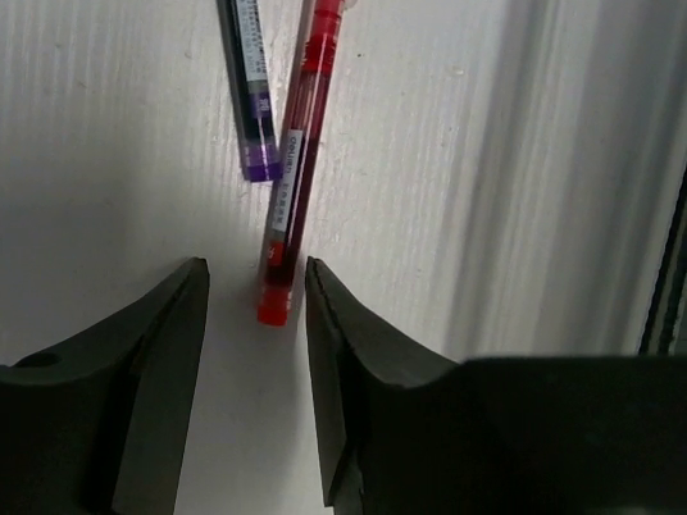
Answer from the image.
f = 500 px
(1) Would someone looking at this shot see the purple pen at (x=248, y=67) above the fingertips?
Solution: Yes.
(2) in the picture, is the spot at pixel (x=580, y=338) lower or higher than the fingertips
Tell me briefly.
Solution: The spot at pixel (x=580, y=338) is lower in the picture.
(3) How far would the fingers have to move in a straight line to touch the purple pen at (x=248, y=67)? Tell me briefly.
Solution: From the end effector fingertips to the purple pen at (x=248, y=67) it is 5.9 cm.
